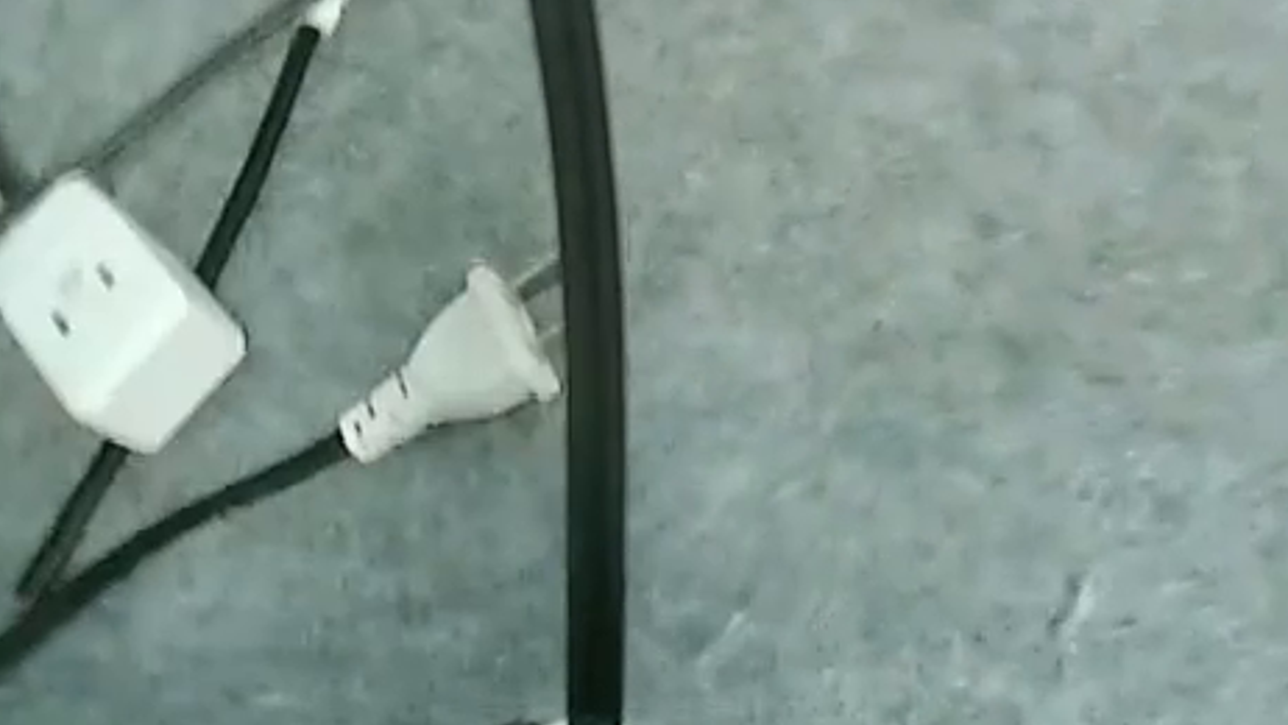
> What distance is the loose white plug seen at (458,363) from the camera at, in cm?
~21.7 cm.
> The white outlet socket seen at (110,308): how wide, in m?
~0.032 m.
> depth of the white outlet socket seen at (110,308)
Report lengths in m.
~0.226 m.
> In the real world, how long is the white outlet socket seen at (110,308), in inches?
~2.0 in.
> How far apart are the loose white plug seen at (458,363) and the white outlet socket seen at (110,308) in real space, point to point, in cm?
~6.5 cm.
